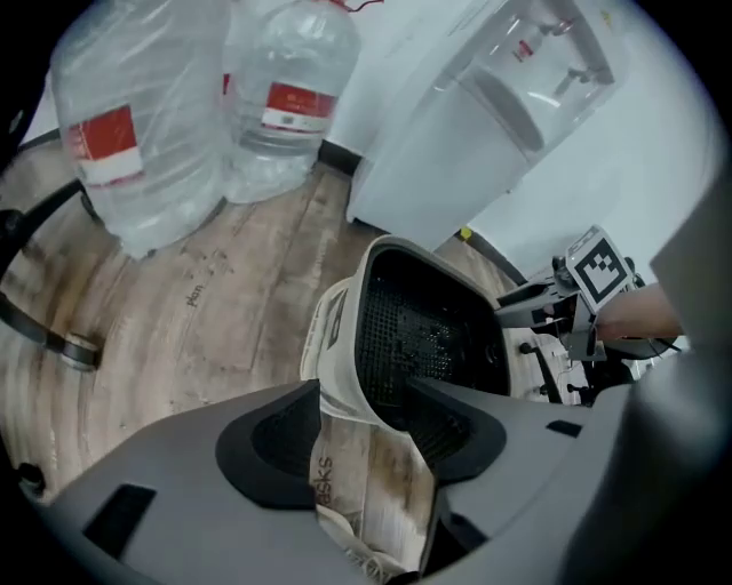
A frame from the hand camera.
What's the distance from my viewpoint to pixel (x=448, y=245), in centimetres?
69.2 cm.
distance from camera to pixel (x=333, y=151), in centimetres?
It's roughly 49.6 cm from the lens.
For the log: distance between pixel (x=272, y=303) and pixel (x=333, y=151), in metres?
Close to 0.566 m.
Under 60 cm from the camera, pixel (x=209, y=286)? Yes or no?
Yes
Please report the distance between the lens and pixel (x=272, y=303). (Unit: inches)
Its depth is about 10.8 in.
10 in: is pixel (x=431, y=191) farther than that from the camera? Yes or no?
Yes
